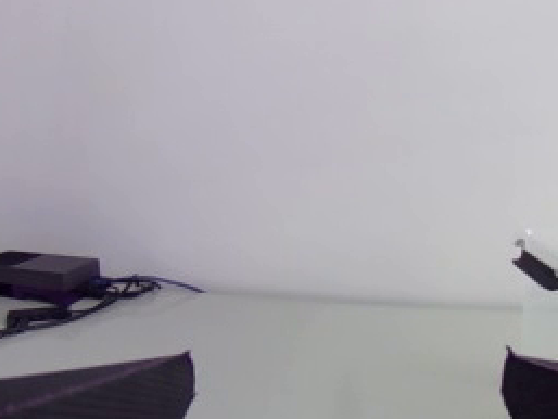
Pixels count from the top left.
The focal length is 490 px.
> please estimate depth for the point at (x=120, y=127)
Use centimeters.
Depth: 86.3 centimeters.
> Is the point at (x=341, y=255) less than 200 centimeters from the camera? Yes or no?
Yes.
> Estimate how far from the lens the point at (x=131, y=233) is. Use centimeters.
The point at (x=131, y=233) sits about 88.3 centimeters away.
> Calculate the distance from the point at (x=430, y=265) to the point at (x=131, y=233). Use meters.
I get 0.535 meters.
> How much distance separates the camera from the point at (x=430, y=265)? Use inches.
It's 30.3 inches away.
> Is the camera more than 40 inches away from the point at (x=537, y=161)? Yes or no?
No.
